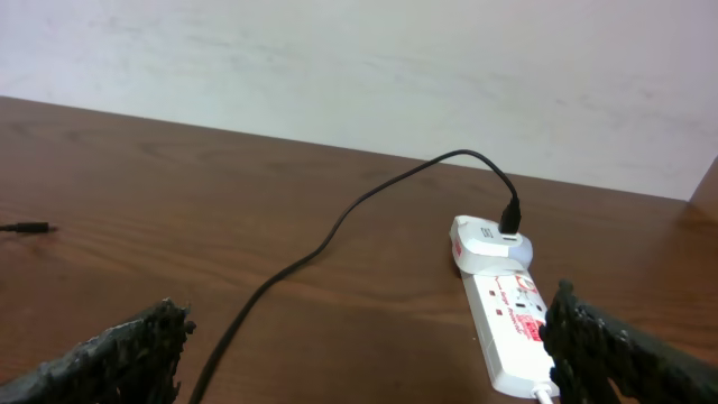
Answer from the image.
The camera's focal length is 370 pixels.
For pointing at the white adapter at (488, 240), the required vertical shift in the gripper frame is down.
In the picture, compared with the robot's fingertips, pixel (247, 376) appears lower.
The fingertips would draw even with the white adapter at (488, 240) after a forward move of 21.7cm.
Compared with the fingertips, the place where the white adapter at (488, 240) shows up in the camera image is higher.
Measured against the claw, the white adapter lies right.
